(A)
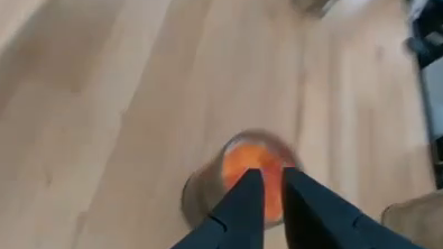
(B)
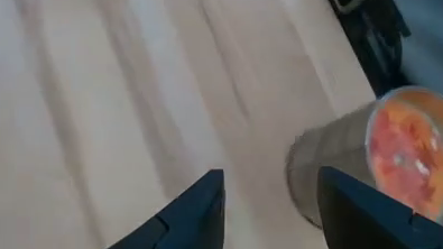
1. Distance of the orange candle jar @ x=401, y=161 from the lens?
179 mm
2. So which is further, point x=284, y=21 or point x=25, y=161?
point x=284, y=21
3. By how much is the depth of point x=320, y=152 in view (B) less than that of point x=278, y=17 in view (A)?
295 mm
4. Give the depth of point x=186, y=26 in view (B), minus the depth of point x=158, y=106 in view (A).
-104 mm
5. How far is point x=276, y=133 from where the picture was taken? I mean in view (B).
260 mm
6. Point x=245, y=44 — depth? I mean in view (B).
273 mm
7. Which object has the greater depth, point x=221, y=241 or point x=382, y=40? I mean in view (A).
point x=382, y=40
